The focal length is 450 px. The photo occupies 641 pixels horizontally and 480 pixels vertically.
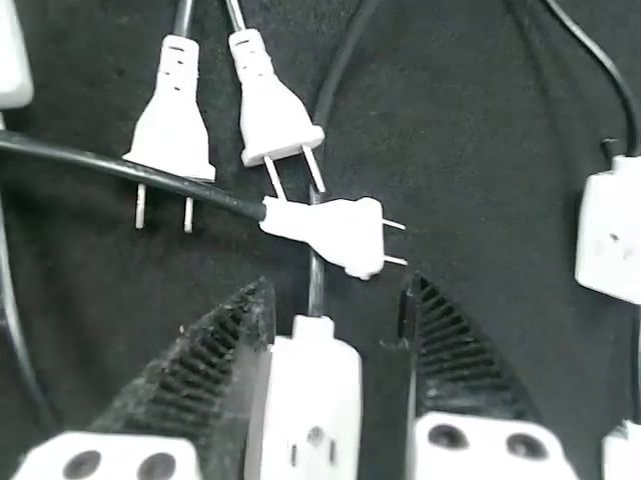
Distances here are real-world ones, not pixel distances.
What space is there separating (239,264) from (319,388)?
4.4 cm

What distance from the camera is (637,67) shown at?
21.0cm

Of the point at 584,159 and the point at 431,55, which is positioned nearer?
the point at 431,55

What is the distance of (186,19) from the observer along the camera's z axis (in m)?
0.127

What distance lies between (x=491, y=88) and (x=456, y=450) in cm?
14.5

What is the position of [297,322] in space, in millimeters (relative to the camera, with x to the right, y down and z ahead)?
(-5, 27, 136)

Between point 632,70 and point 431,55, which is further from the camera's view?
point 632,70

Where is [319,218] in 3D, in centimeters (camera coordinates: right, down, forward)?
(0.2, -0.5, 13.5)

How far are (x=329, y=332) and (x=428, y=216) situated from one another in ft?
0.197

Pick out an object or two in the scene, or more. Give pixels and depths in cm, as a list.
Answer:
- held block (305, 401): 12.9 cm
- crosswise plug (336, 233): 13.7 cm

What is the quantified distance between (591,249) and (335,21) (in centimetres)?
13.7

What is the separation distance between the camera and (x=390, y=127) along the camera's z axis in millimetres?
160

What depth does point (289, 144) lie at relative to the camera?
13.3 centimetres

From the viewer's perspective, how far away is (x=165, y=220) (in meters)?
0.132

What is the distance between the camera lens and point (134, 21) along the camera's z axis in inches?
5.01

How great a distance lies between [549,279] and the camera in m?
0.191

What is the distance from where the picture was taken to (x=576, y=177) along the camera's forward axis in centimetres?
19.5

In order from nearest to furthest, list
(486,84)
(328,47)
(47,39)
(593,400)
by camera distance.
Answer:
(47,39) → (328,47) → (486,84) → (593,400)
